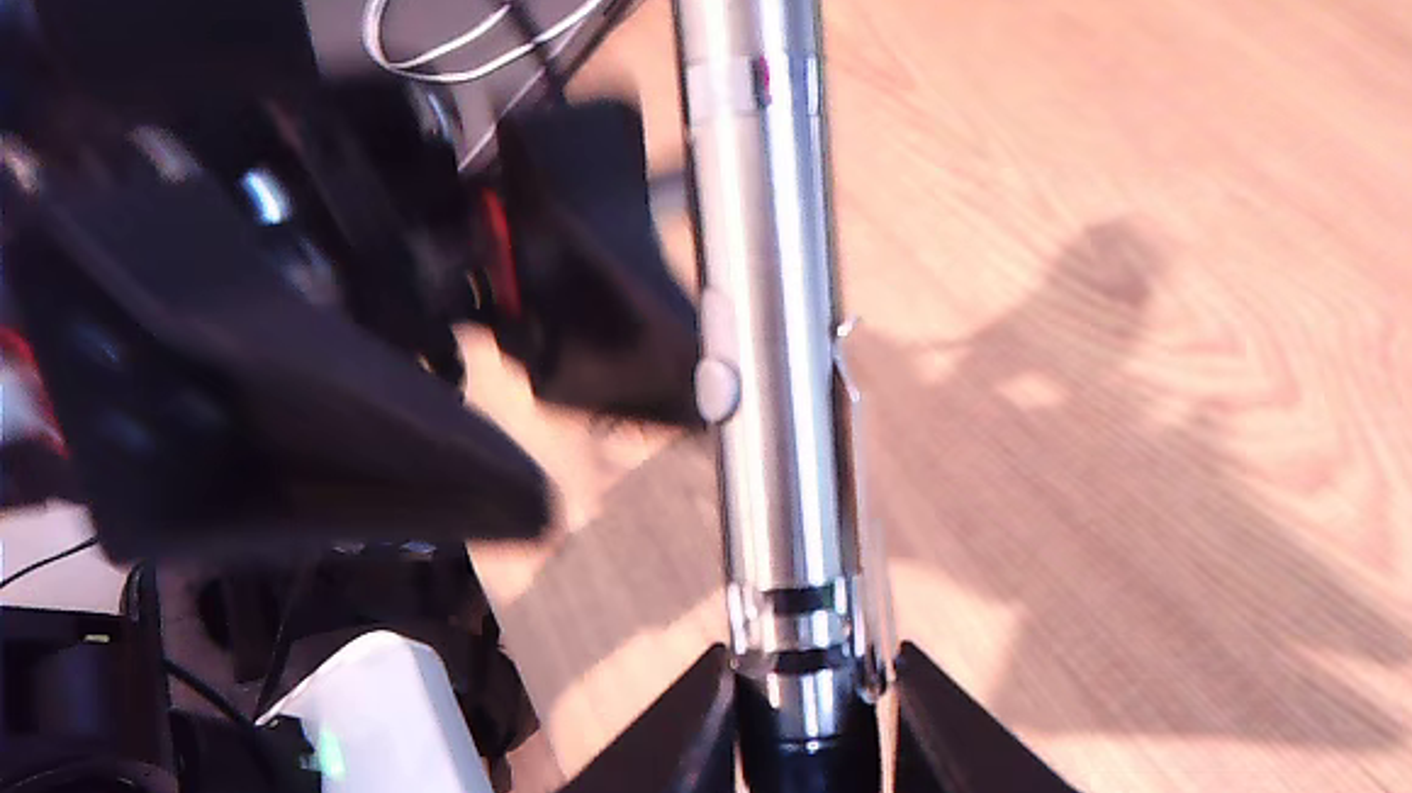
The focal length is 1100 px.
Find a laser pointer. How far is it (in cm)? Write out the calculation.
Location: (768, 319)
Endpoints: (717, 428), (856, 415)
Size in the image = sqrt((856 - 717)^2 + (428 - 415)^2) = 140 px
Actual size: about 1.5 cm
Distance from the camera = focal length * actual size / size in the image = 1100 * 1.5 / 140 = 11.8 cm
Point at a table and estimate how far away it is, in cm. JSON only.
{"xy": [1216, 222], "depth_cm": 39.6}
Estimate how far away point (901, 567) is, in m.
0.399
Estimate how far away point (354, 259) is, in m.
0.193
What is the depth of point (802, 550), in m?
0.118
